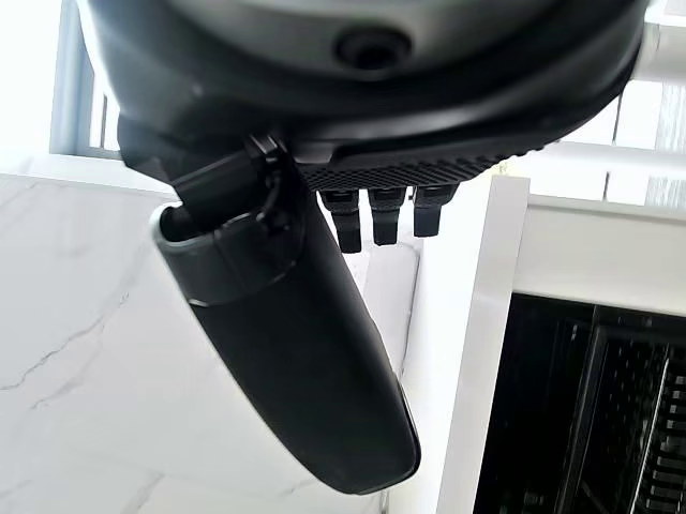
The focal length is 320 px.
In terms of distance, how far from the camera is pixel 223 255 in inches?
2.38

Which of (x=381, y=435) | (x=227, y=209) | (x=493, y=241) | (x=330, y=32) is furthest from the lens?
(x=493, y=241)

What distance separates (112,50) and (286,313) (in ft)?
0.17

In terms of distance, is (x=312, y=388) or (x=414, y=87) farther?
(x=312, y=388)

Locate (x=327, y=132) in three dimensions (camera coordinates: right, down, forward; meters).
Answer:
(-0.003, -0.022, 0.053)

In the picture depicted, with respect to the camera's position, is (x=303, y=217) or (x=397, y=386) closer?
(x=303, y=217)

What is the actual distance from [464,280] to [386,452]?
0.921 ft

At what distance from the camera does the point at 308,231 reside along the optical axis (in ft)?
0.22

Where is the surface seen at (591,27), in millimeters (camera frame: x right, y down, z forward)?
(32, -31, 41)

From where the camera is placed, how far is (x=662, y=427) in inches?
14.23

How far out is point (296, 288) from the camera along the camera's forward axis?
6.9 cm

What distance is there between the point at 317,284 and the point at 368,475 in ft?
0.21

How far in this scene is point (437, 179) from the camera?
0.08 m

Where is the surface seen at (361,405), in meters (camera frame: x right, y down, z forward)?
(0.005, 0.037, 0.087)

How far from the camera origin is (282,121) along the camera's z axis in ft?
0.17

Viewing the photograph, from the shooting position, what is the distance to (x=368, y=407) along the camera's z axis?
8.8cm

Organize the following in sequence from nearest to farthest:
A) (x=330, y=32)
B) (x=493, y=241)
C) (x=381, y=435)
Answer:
(x=330, y=32) < (x=381, y=435) < (x=493, y=241)

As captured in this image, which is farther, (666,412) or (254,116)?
(666,412)

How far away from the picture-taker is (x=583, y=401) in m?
0.37

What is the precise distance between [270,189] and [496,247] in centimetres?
30.9

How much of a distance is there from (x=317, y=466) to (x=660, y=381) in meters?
0.46

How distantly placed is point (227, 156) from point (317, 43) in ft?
0.08

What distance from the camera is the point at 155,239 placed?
0.204ft
